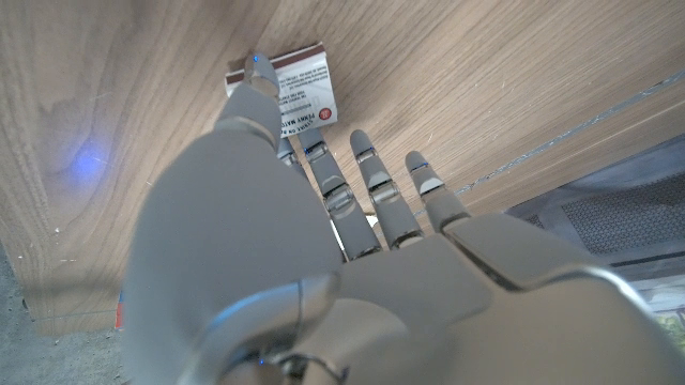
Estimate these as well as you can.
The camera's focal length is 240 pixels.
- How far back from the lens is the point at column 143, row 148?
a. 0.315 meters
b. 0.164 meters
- b
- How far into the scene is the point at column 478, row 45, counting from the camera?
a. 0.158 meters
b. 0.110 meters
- a
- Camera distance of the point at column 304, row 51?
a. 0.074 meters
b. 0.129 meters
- b
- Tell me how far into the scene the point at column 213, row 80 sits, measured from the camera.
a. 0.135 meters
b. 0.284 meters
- a
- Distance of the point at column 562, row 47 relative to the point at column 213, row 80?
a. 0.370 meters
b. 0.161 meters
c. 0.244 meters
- c
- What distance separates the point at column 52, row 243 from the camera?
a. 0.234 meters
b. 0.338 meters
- a
